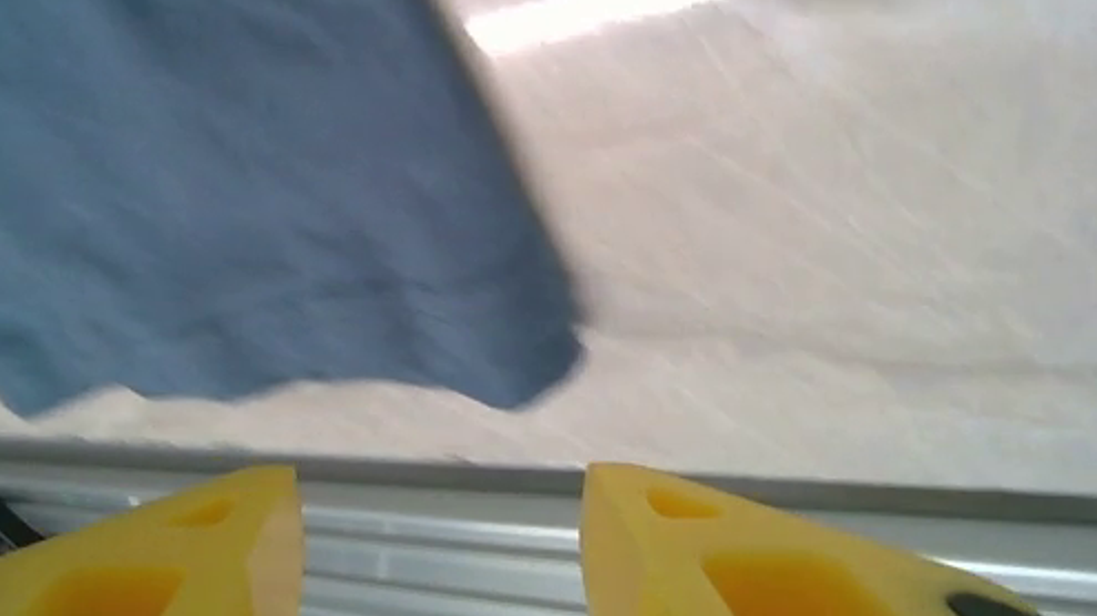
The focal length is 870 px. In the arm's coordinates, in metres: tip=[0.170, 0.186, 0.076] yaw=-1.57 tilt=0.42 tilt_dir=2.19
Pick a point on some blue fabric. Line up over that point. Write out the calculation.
Blue fabric: pixel (87, 38)
Spot straight below the gripper: (578, 143)
Gap right in the image ≈ -0.095 m
Gap up in the image ≈ 0.002 m
Image right, in the arm's axes = (cos(yaw), sin(yaw)) = (cos(-1.57), sin(-1.57)) = (0.001, -1.000)
Image up, in the arm's axes = (-sin(yaw), cos(yaw)) = (1.000, 0.001)
Move = gap right × image right + gap up × image up = -0.095 × (0.001, -1.000) + 0.002 × (1.000, 0.001) = (0.002, 0.095) m
New position = tip + move = (0.170, 0.186) + (0.002, 0.095) = (0.172, 0.281) m
Length of the move = √(0.002² + 0.095²) = 0.095 m
Lined up before moving (within 0.02 m)? 0.095 ≥ 0.02, so no
